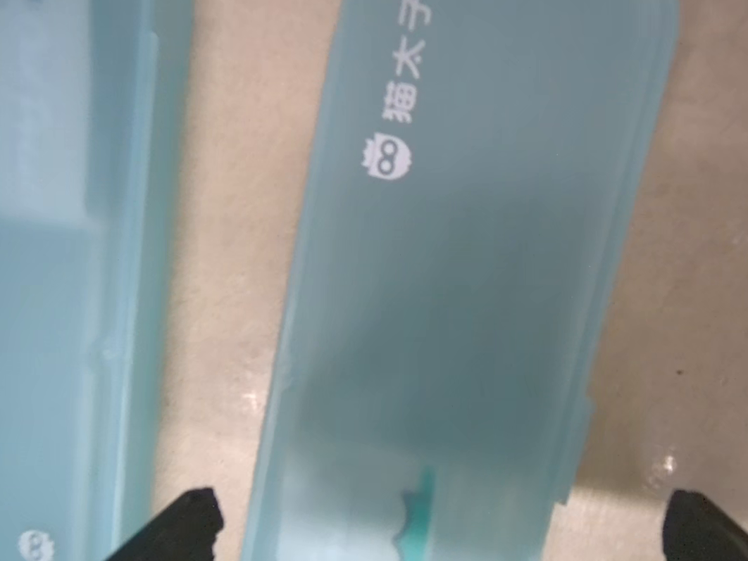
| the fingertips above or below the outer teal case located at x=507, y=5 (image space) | Below. |
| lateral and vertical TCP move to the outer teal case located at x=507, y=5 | Right: 0.6 in, up: 3.4 in. |
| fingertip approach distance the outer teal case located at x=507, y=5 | 2.8 in. |
